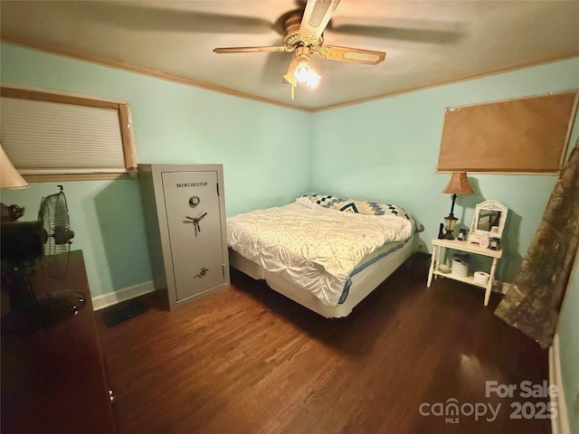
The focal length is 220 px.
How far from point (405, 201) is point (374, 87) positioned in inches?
56.7

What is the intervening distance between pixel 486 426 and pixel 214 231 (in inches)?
92.0

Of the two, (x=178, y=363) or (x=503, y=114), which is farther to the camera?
(x=503, y=114)

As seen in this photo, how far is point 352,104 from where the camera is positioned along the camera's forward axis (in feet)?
10.4

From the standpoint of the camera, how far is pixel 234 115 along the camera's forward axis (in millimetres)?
2807

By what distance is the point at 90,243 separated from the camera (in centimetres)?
205

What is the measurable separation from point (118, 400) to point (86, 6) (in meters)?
2.31

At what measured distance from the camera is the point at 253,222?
2.50 meters

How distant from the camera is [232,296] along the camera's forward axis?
233cm

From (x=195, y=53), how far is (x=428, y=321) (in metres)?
3.01

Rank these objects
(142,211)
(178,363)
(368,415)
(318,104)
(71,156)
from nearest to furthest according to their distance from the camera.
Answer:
(368,415) < (178,363) < (71,156) < (142,211) < (318,104)

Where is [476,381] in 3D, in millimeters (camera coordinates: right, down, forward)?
(1180, 1037, 1412)

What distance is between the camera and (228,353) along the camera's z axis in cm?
164

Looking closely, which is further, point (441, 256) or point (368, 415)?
point (441, 256)

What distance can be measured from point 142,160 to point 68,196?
0.66 m

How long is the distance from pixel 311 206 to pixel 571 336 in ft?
8.51

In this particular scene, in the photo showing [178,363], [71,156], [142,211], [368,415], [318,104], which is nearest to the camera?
[368,415]

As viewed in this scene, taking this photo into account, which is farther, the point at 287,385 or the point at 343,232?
the point at 343,232

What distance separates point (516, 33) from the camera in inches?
60.4

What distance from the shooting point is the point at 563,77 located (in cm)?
189

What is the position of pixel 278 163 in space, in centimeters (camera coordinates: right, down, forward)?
(-17, -82, 342)

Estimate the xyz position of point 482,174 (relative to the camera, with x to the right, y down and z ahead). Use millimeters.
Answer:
(2020, -440, 2338)

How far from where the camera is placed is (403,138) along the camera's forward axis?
281 centimetres
